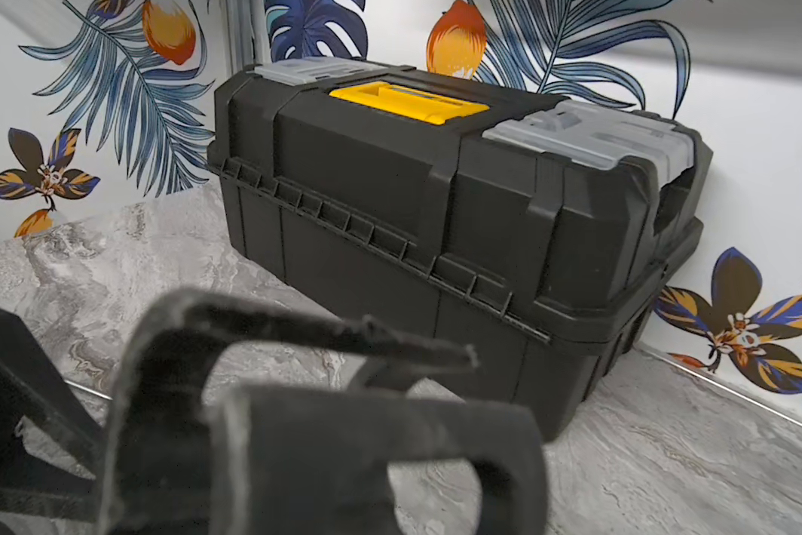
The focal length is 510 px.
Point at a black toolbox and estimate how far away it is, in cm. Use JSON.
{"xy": [479, 213], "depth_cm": 32.3}
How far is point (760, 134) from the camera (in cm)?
37.2
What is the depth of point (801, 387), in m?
0.41
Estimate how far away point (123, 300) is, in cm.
51.0
